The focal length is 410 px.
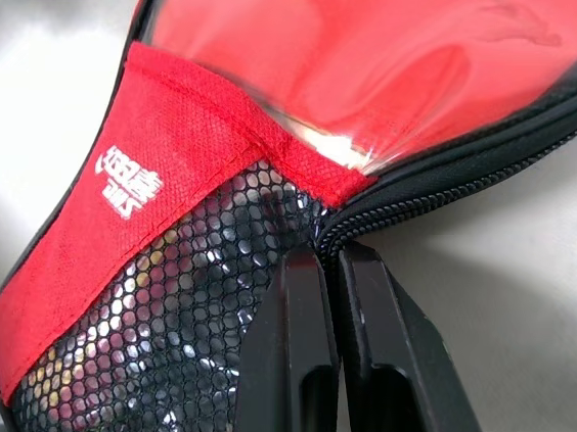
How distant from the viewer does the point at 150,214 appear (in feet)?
0.36

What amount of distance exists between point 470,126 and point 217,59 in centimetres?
8.3

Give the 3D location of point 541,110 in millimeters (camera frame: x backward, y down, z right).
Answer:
(-77, -20, 48)

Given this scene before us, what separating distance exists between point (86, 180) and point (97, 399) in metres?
0.07

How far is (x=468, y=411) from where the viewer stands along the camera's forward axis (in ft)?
0.18

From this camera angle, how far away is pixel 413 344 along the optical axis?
64 mm

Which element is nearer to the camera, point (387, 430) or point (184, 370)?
point (387, 430)

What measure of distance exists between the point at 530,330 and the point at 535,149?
42 mm

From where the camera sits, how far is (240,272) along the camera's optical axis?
101 millimetres

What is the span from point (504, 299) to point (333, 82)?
0.07m

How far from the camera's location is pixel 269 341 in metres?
0.07

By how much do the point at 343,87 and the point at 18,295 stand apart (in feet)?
0.41

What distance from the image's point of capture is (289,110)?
113mm

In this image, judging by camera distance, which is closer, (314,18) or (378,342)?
(378,342)

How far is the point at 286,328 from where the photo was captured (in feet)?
0.22

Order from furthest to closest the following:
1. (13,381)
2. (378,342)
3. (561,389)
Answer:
(13,381) → (561,389) → (378,342)

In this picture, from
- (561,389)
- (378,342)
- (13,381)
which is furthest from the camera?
(13,381)

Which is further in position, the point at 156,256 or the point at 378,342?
the point at 156,256

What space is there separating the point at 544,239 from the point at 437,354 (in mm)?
52

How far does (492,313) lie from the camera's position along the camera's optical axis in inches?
3.76

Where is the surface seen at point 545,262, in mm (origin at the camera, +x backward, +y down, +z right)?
(-94, 11, 60)

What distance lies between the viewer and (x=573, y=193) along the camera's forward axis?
0.310ft

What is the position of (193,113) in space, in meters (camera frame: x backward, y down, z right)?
(-0.112, -0.028, -0.026)
